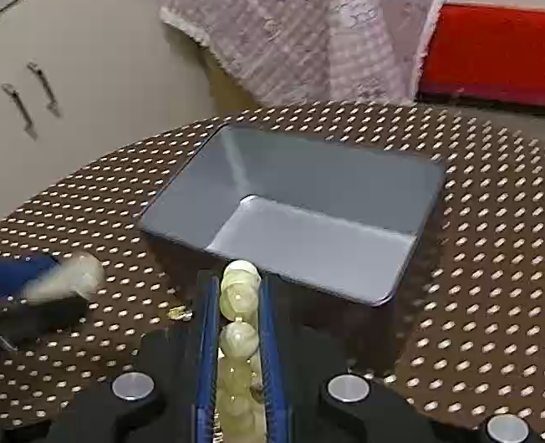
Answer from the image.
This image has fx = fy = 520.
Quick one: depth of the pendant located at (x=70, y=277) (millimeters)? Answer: around 213 mm
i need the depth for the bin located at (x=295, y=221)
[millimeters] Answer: around 330 mm
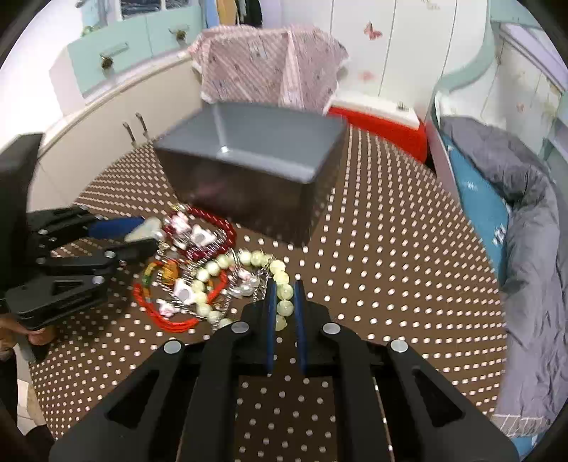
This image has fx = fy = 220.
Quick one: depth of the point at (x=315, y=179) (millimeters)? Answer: around 121 mm
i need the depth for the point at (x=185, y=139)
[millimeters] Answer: around 184 mm
